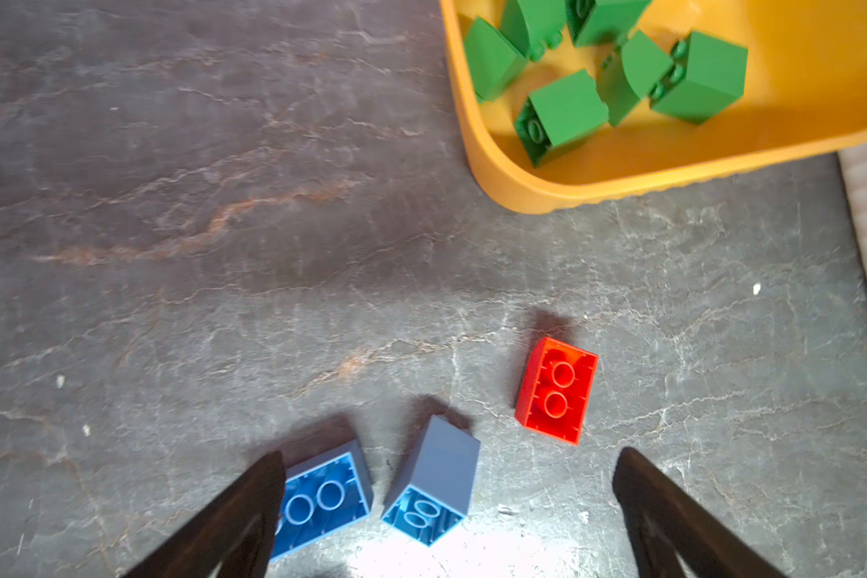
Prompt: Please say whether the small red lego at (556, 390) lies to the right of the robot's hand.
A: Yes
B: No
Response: A: Yes

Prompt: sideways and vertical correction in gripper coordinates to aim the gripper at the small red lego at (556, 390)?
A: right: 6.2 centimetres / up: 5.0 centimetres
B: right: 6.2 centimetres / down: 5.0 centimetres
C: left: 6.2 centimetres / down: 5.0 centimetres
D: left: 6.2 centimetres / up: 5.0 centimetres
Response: B: right: 6.2 centimetres / down: 5.0 centimetres

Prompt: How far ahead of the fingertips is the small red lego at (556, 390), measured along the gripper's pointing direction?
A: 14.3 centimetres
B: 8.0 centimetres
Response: B: 8.0 centimetres

